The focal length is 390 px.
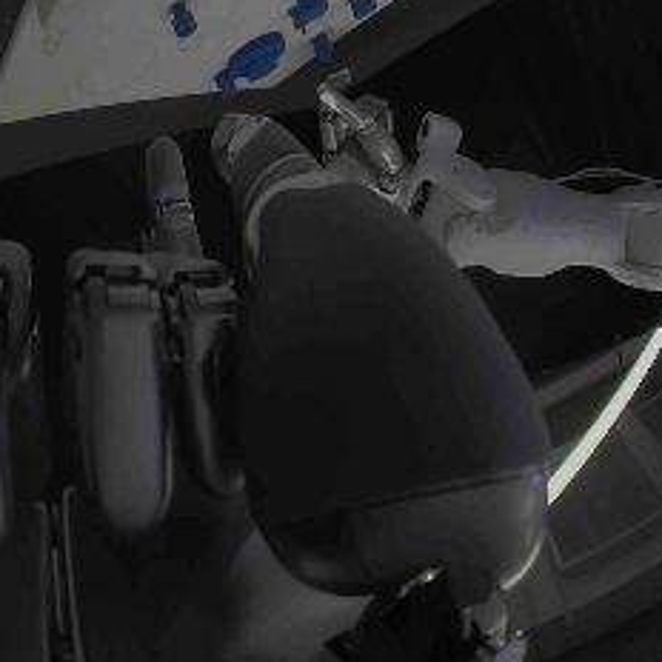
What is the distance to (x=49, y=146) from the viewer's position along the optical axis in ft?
0.905

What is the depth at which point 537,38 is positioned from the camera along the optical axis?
1.099 metres

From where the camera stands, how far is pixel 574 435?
2.168 meters

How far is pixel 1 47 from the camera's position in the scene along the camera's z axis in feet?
0.430

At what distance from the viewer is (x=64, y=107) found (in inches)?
8.68

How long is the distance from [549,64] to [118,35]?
146.3 centimetres

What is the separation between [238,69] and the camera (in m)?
0.314

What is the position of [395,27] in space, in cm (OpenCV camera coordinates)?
(11.1, -35.6, 49.7)

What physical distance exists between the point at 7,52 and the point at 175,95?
0.204 meters

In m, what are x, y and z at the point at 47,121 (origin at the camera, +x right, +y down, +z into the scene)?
(-0.230, -0.128, 0.232)

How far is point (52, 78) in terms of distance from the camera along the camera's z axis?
7.05 inches

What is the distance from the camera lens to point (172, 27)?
0.622 ft

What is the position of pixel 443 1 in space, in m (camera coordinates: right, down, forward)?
(0.191, -0.387, 0.484)

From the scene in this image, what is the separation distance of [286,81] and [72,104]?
347mm

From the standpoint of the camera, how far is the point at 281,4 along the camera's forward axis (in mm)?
255
